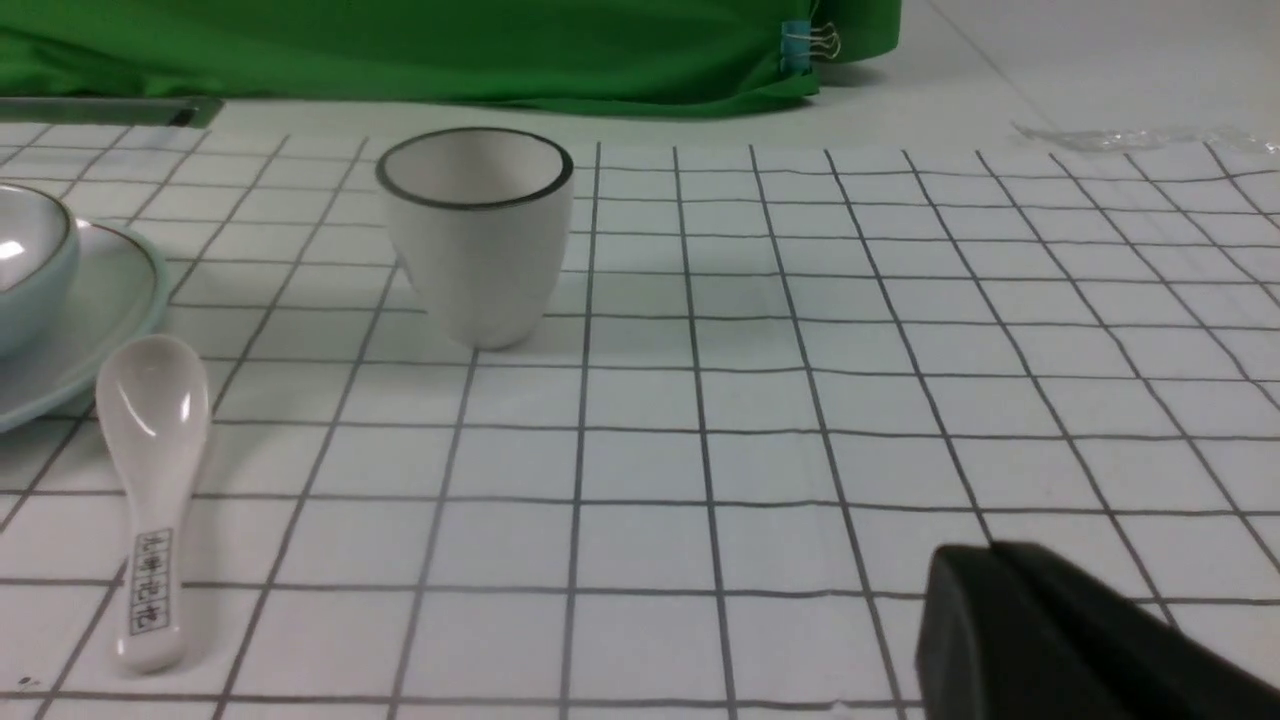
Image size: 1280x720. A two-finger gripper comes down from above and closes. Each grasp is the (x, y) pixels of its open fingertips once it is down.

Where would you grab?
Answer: [[370, 239], [590, 224]]

